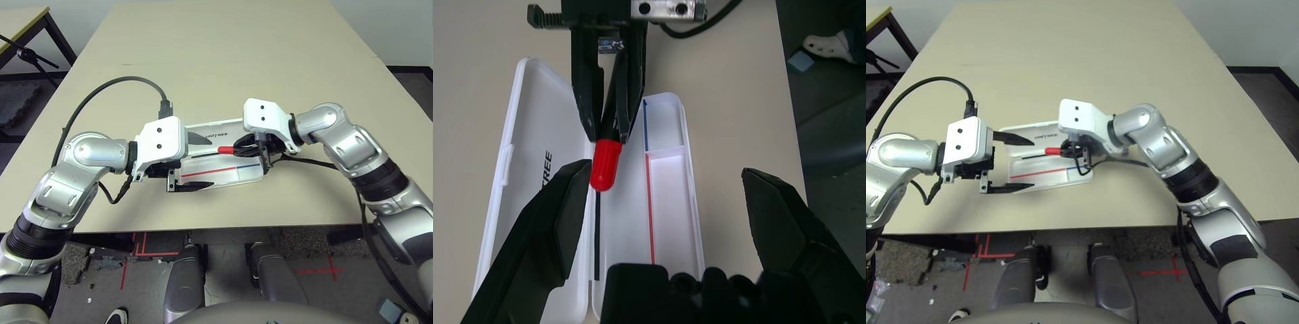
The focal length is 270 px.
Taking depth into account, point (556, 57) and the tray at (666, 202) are twenty-four centimetres apart.
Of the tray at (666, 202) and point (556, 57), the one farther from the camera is point (556, 57).
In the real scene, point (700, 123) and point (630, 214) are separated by eleven centimetres, point to point.
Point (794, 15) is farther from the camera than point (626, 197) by ninety-two centimetres.
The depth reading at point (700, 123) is twenty-five centimetres.
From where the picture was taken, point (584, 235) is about twenty-two centimetres away.
